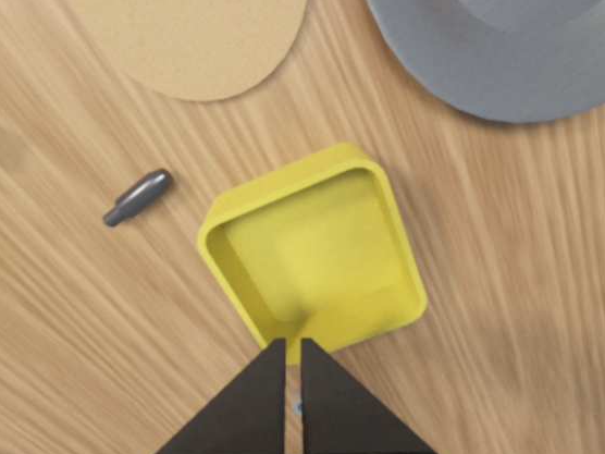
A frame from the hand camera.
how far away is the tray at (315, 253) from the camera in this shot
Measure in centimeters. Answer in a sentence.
The z-distance from the camera to the tray at (315, 253) is 20.3 cm.
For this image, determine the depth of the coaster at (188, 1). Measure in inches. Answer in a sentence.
The coaster at (188, 1) appears at a camera distance of 5.7 in.
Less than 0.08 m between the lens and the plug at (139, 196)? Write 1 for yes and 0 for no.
0
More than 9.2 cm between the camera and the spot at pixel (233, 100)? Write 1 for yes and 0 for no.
1
